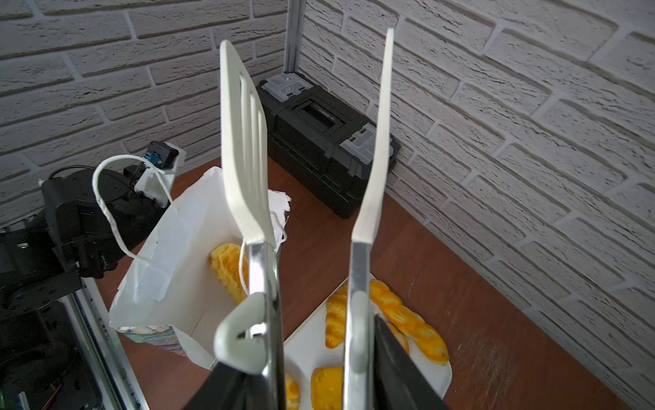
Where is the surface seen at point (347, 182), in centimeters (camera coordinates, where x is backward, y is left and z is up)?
(-53.6, -7.3, 4.1)

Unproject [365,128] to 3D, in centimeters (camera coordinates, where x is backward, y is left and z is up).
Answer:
(-58.3, -12.4, 17.1)

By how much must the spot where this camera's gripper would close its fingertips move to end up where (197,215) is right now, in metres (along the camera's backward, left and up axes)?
(-0.233, 0.170, 0.032)

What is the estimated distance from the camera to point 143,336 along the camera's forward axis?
0.231 metres

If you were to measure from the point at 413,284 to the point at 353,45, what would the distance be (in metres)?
0.578

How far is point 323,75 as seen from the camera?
686 mm

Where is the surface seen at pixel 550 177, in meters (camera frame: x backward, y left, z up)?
(-0.438, -0.448, 0.041)

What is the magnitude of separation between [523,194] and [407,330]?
1.173ft

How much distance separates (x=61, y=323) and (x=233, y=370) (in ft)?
1.869

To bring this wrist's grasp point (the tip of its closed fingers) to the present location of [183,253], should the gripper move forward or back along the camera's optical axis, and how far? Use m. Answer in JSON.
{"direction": "forward", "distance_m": 0.222}

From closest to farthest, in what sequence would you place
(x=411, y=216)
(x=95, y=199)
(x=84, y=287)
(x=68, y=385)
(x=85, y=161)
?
(x=95, y=199) < (x=68, y=385) < (x=84, y=287) < (x=85, y=161) < (x=411, y=216)

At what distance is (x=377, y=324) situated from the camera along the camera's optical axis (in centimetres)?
7.9

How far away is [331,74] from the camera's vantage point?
66.8cm

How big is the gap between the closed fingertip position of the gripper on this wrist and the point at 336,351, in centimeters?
42.9

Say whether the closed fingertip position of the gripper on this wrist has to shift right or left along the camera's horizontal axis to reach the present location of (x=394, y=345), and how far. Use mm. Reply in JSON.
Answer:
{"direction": "right", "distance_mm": 25}

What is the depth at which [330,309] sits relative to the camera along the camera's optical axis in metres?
0.473

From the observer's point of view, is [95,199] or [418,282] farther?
[418,282]

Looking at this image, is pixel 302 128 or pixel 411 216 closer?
pixel 302 128

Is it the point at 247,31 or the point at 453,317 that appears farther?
the point at 247,31

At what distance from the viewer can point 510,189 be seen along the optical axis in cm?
49.2

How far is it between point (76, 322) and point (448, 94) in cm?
82.9

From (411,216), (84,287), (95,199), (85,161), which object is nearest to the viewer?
(95,199)

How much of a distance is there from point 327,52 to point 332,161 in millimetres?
317

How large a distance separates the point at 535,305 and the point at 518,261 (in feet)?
0.386

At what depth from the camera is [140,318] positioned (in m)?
0.262

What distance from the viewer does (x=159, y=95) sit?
54.1 centimetres

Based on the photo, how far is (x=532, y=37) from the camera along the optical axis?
37.7cm
